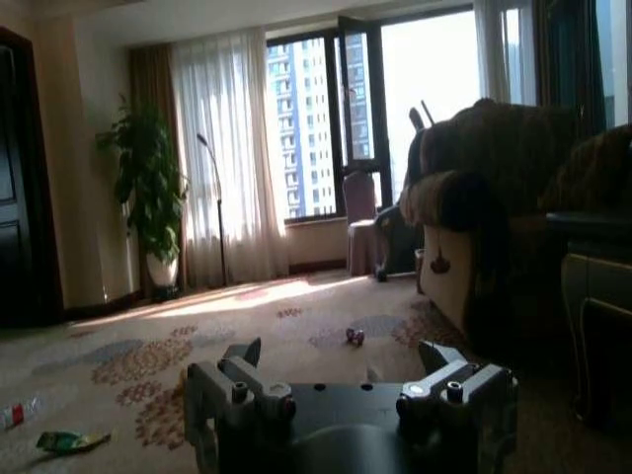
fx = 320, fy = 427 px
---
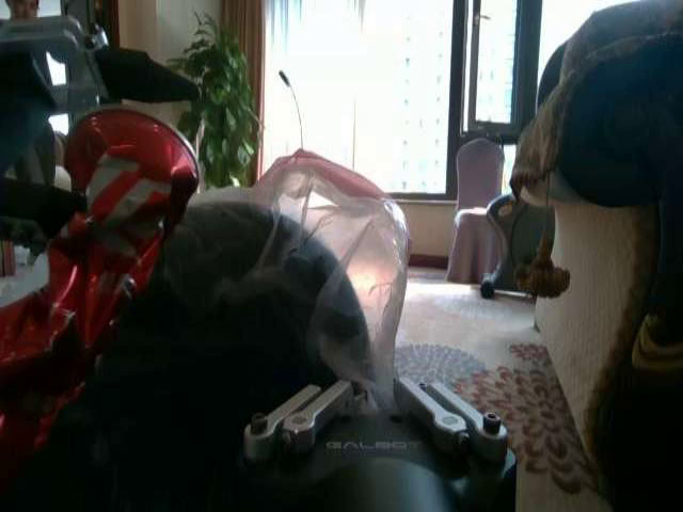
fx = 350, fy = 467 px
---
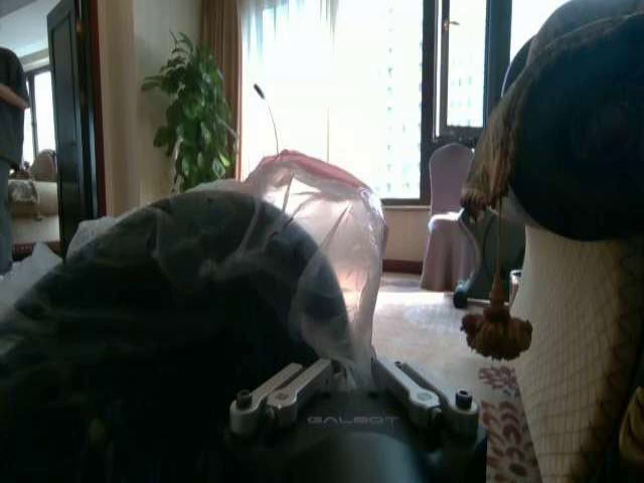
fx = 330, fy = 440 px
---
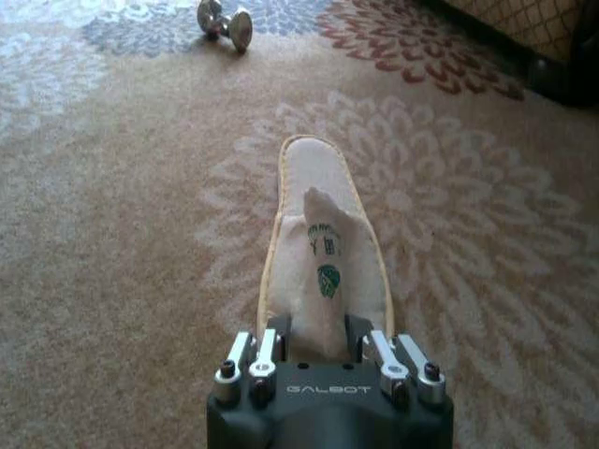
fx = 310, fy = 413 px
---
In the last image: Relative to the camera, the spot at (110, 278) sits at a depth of 0.25 metres.
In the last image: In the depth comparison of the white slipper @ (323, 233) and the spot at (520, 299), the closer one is the white slipper @ (323, 233).
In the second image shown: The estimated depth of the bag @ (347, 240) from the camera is 0.21 metres.
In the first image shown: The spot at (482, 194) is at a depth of 1.40 metres.
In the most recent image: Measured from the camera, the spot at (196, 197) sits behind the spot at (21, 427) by 0.13 metres.
